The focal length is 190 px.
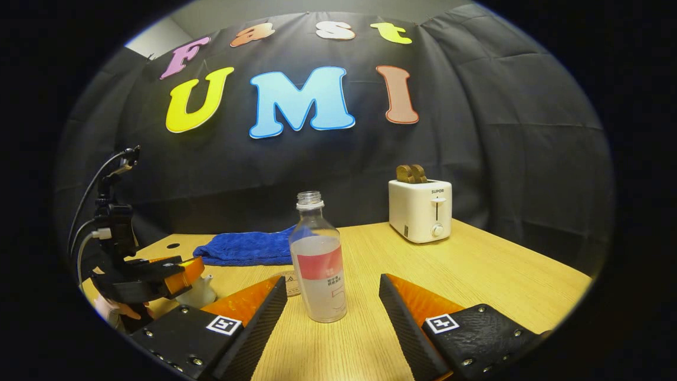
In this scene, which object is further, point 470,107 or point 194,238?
point 470,107

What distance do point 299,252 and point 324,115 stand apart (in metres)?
0.536

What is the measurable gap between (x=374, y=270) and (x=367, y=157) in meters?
0.406

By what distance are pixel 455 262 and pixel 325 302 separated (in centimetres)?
27.1

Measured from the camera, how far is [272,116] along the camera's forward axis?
55.8 cm

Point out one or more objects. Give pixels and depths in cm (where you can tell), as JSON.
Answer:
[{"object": "water bottle", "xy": [318, 267]}, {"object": "white toaster", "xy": [420, 210], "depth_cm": 38.8}]

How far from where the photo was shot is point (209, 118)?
1.716 ft

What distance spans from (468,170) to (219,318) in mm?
828

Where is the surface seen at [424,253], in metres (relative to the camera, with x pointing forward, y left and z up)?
(0.355, -0.188, -0.153)

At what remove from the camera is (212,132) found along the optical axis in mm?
535

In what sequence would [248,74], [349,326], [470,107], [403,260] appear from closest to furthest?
[349,326]
[403,260]
[248,74]
[470,107]

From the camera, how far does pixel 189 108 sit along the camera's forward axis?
0.497 meters

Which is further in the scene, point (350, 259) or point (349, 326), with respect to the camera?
point (350, 259)

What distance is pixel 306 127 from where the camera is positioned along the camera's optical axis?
0.575 metres

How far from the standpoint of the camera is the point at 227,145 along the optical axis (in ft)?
1.803

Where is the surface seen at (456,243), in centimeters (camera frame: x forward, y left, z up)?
(36.8, -28.3, -13.9)

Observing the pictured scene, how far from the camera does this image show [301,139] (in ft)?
1.893

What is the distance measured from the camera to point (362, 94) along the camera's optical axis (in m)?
0.584
